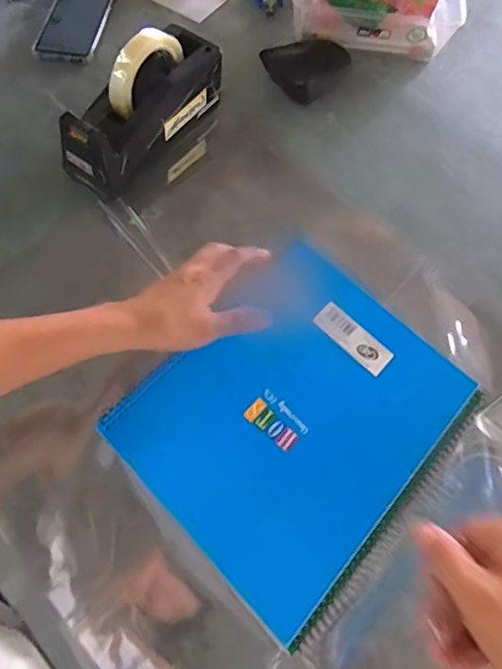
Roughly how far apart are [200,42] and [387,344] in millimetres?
390

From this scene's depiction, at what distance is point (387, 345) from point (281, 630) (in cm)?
22.8

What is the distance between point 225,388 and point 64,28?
1.864 ft

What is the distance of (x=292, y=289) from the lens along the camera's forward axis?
0.483 m

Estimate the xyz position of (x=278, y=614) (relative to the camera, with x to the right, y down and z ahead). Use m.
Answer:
(0.017, 0.185, 0.410)

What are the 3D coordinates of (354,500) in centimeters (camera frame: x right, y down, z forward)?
(7.6, 12.0, 43.9)

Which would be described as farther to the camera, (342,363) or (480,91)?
(480,91)

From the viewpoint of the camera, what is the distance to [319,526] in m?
0.431

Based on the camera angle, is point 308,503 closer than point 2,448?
Yes

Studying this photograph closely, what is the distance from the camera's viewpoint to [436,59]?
2.366 ft

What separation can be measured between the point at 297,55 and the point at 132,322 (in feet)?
1.543

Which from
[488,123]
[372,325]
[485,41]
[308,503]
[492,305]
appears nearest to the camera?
[308,503]

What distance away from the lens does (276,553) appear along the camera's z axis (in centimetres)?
42.9

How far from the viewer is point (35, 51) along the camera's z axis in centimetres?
66.1

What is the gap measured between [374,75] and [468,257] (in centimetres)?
28.4

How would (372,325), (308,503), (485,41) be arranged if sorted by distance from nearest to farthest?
(308,503), (372,325), (485,41)

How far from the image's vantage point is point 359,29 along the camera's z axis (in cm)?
68.7

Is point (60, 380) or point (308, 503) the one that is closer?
point (308, 503)

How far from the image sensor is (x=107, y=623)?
453mm

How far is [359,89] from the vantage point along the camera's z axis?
673 millimetres

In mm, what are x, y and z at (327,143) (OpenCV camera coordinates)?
(93, -234, 638)

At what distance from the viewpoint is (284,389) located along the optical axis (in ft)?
1.523
